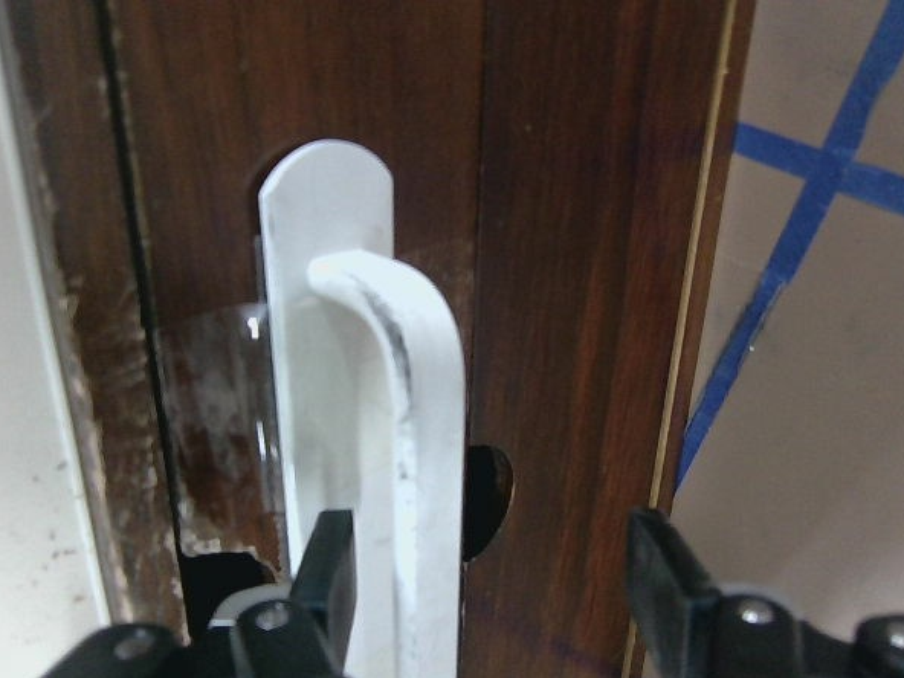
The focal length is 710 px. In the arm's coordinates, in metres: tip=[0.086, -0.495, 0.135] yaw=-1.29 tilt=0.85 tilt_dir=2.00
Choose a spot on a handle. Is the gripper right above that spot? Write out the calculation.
Handle: at (397, 460)
Going straight down, the gripper lands at: (488, 537)
Error right in the image: about 0.005 m, ignoring height (the point only appears left of the landing spot because of the viewpoint)
Error up in the image: about 0.030 m
Image right, in the arm's axes = (cos(yaw), sin(yaw)) = (cos(-1.29), sin(-1.29)) = (0.277, -0.961)
Image up, in the arm's axes = (-sin(yaw), cos(yaw)) = (0.961, 0.277)
Move = error right * image right + error up * image up = 0.005 * (0.277, -0.961) + 0.030 * (0.961, 0.277) = (0.030, 0.004) m
New position = tip + move = (0.086, -0.495) + (0.030, 0.004) = (0.116, -0.491) m
Distance to move = sqrt(0.030^2 + 0.004^2) = 0.030 m
Lined up (within 0.02 m)? 0.030 >= 0.02, so no
